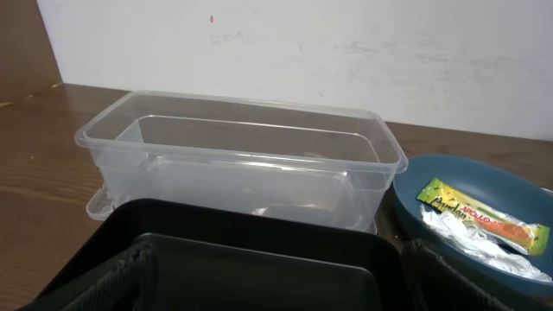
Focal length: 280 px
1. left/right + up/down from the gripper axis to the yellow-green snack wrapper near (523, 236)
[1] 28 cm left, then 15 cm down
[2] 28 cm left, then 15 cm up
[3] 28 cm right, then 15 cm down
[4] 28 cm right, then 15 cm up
[3]
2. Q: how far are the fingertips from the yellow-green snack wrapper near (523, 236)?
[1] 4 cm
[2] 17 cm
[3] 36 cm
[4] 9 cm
[3]
